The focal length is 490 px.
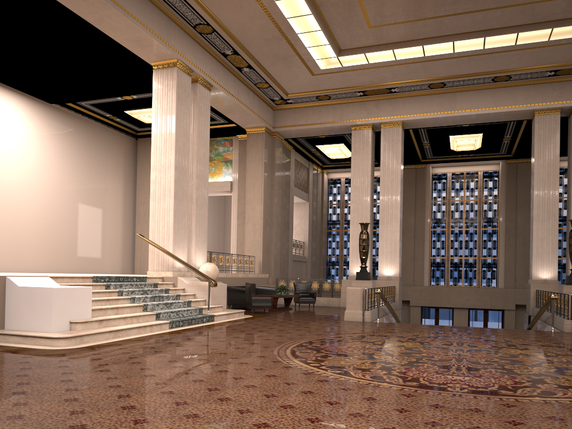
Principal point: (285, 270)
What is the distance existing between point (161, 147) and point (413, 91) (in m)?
8.78

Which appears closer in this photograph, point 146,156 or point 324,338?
point 324,338

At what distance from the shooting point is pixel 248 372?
537cm

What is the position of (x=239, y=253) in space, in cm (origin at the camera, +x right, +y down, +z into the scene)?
(-175, -65, 1866)

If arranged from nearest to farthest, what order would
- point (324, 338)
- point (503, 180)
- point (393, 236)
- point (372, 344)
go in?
point (372, 344) → point (324, 338) → point (393, 236) → point (503, 180)

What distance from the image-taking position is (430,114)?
16197 mm

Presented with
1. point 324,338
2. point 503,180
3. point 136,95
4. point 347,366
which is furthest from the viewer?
point 503,180

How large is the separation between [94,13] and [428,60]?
29.5 feet

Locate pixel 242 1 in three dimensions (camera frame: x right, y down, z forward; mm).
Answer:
(-993, -6169, 11284)

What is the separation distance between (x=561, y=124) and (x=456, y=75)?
446 cm

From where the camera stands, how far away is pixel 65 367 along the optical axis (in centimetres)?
540

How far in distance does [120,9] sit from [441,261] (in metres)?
17.7

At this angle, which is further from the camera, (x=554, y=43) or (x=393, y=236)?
(x=393, y=236)

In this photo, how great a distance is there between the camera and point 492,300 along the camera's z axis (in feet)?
70.6

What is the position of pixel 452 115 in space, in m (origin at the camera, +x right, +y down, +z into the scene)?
(5.40, -5.05, 15.98)

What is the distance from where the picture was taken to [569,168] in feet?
50.2

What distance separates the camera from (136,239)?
19439 mm

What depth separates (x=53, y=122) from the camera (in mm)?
15754

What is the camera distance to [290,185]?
2034cm

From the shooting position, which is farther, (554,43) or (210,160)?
(210,160)

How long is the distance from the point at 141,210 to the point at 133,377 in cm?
1540

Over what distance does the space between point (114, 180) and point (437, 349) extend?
48.7 feet

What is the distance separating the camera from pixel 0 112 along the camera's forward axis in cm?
1395
